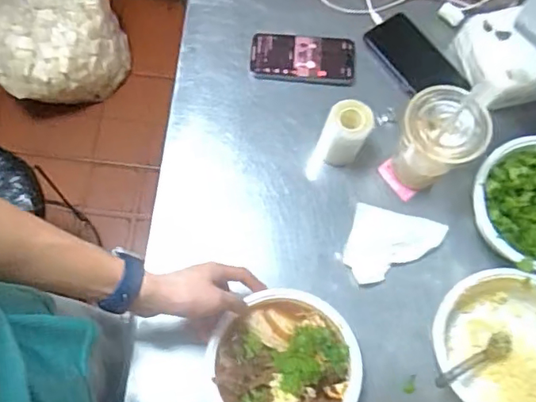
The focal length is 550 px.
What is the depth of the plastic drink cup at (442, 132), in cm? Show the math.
Edge pixels: (430, 87), (429, 186)
Physical size across the view: about 12.0 cm
Apparent size = sqrt((430 - 429)^2 + (186 - 87)^2) = 99 px
Distance from the camera = focal length * physical size / apparent size = 550 * 12.0 / 99 = 66.7 cm
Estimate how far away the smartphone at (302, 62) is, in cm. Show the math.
Edge pixels: (250, 55), (355, 62)
Physical size across the view: about 14.9 cm
Apparent size = sqrt((355 - 250)^2 + (62 - 55)^2) = 105 px
Distance from the camera = focal length * physical size / apparent size = 550 * 14.9 / 105 = 78.0 cm
